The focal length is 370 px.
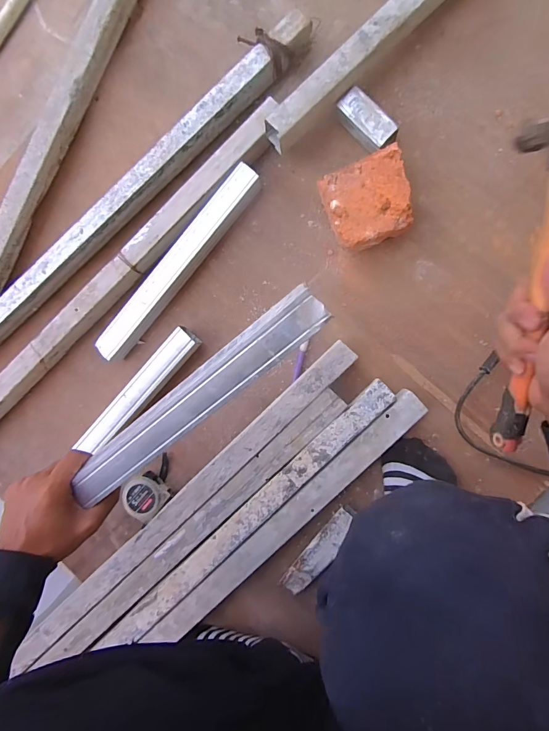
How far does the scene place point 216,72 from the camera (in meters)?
0.567

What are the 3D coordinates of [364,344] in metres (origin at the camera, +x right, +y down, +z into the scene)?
(0.131, -0.030, 0.545)

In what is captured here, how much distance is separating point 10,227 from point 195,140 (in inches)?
12.22

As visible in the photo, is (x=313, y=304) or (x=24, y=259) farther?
(x=24, y=259)

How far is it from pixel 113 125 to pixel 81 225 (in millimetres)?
176

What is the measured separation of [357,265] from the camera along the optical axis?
1.775 feet

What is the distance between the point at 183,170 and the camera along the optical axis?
562mm

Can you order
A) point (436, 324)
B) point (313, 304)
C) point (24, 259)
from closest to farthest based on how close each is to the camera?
point (313, 304)
point (436, 324)
point (24, 259)

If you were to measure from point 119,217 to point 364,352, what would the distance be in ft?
1.360

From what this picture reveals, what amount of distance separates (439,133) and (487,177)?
3.59 inches

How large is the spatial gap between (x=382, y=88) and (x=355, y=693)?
65.1 centimetres

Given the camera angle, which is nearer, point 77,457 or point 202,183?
point 77,457

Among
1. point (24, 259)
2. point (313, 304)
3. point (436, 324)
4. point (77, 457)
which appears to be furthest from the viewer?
point (24, 259)

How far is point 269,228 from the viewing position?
21.93 inches

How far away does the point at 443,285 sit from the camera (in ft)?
1.728

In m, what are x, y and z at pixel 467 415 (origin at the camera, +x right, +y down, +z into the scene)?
(0.263, 0.069, 0.509)

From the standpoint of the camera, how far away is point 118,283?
0.549 metres

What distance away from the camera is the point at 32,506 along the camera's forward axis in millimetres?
352

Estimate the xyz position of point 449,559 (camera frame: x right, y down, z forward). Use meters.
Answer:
(0.073, 0.080, 0.154)

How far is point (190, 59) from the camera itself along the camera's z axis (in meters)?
0.573

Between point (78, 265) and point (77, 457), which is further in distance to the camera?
point (78, 265)

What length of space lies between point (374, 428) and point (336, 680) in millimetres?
367

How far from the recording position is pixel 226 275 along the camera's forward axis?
1.869 ft
